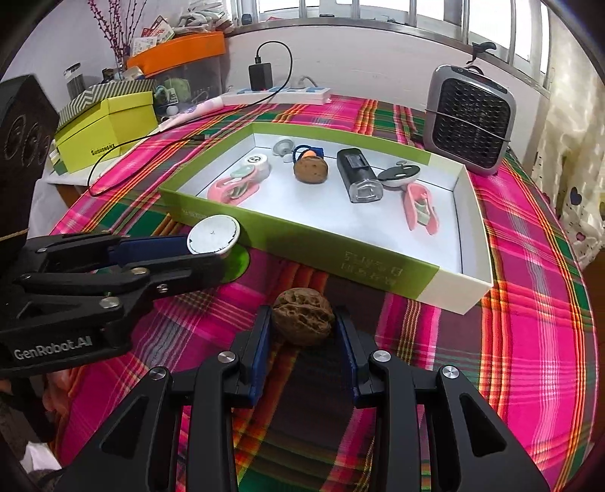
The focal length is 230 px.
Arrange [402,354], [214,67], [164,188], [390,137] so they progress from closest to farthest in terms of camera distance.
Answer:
[402,354], [164,188], [390,137], [214,67]

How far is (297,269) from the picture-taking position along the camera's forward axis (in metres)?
0.15

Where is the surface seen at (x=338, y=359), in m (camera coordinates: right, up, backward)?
(0.020, -0.056, -0.113)

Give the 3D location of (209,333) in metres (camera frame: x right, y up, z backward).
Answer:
(-0.054, -0.047, -0.124)

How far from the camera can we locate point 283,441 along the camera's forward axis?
0.09 meters

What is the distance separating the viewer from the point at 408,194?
171 mm

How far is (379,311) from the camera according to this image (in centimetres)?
12.9

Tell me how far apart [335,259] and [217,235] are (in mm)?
71

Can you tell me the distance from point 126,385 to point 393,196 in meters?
0.25

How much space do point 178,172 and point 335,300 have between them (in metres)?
0.16

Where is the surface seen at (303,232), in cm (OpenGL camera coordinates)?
(0.2, 1.1, -12.6)

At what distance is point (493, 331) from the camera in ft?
0.36

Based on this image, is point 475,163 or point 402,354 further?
point 475,163

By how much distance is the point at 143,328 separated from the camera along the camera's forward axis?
12.4cm

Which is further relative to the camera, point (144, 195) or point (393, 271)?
point (144, 195)

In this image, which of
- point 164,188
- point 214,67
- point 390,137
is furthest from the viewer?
point 214,67

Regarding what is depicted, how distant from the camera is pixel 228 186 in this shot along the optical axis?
6.85 inches

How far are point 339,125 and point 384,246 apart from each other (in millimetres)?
242

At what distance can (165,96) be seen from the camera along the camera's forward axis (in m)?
0.45

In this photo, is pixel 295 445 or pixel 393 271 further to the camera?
pixel 393 271

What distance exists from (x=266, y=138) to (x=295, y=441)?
0.28 meters

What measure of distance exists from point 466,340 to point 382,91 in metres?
0.59

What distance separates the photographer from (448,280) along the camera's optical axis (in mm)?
106
